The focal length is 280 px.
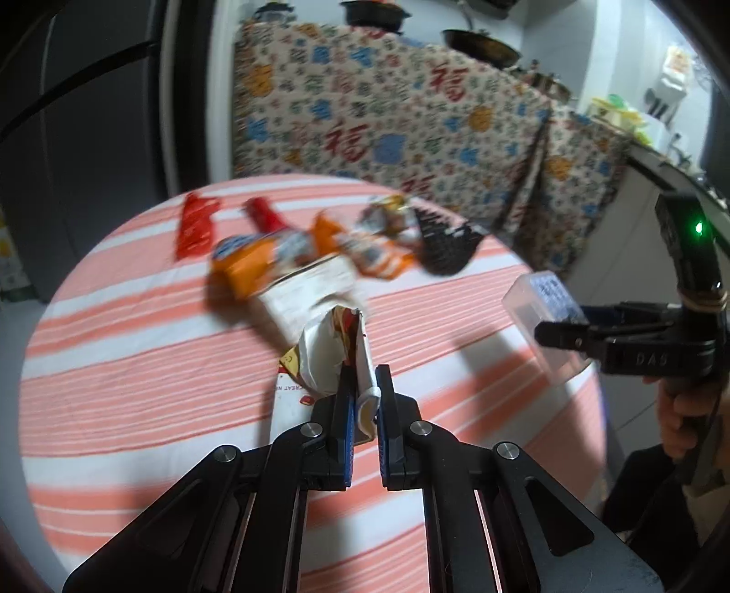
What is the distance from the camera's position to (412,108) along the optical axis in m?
0.599

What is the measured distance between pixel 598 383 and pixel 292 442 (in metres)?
0.345

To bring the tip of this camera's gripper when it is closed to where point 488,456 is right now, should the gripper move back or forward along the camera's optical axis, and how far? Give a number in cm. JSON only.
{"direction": "back", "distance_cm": 6.6}

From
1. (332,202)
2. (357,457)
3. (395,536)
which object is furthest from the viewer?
(332,202)

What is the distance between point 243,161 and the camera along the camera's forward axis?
0.615 metres

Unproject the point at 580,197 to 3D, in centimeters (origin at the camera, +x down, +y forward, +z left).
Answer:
(-32.5, 63.5, -67.1)

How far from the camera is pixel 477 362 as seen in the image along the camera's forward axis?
233mm

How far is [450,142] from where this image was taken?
2.280 ft

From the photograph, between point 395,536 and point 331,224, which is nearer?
point 395,536

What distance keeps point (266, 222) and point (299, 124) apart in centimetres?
45.5

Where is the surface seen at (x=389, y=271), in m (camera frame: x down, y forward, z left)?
(-0.032, 0.282, -0.027)

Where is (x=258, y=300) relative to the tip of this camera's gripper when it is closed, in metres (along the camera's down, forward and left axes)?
(-0.036, 0.058, 0.073)

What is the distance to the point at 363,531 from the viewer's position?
0.126m

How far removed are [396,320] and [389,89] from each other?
625mm

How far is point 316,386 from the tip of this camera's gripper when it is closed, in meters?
0.032

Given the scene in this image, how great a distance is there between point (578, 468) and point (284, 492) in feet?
0.843

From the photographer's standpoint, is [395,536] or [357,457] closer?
[395,536]

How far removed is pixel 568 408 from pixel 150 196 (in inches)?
36.20

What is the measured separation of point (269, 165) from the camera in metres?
0.646

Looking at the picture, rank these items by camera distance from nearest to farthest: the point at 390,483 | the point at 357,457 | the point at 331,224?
the point at 390,483 < the point at 357,457 < the point at 331,224

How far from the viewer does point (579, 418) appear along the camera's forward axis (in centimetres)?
19.8

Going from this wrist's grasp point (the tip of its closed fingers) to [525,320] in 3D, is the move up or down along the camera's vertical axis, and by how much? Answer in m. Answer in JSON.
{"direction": "up", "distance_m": 0.021}

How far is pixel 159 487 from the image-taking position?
11.3cm

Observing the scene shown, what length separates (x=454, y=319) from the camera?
0.878 feet

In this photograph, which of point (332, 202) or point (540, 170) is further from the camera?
point (540, 170)

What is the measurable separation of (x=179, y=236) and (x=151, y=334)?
0.391 ft

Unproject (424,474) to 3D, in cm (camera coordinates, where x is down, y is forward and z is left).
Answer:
(4.4, 6.2, -1.6)
